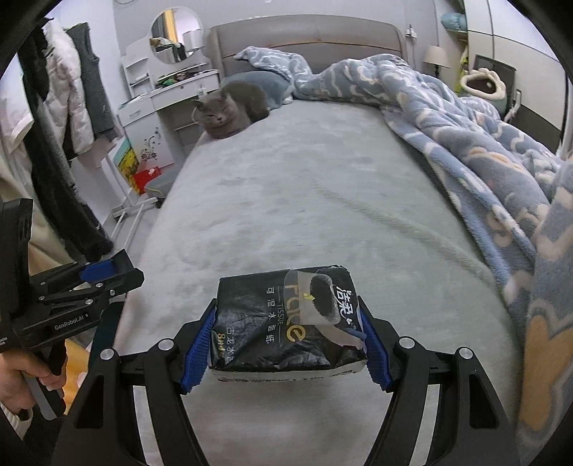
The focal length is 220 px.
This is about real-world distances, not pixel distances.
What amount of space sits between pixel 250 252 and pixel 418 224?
0.649 ft

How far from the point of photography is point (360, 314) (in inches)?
3.69

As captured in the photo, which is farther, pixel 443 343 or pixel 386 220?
pixel 386 220

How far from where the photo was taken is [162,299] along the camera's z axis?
0.691ft

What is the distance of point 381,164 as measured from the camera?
34.8cm

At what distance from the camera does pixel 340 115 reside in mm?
590

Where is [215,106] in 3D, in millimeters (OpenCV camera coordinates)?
(-191, -363, 490)

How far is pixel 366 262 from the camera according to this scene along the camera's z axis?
0.209 m

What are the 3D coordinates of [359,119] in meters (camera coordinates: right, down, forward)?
(0.217, -0.358, 0.552)

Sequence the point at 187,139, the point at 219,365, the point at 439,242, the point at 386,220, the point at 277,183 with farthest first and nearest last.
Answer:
the point at 187,139 → the point at 277,183 → the point at 386,220 → the point at 439,242 → the point at 219,365

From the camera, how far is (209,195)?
34.2 cm

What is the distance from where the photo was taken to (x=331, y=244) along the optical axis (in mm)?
232

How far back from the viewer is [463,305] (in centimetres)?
15.2

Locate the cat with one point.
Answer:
(229,109)

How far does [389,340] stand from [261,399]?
0.114 metres

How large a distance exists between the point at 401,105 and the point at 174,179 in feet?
4.061

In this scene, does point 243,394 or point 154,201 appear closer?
point 243,394

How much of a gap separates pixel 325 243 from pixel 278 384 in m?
0.149
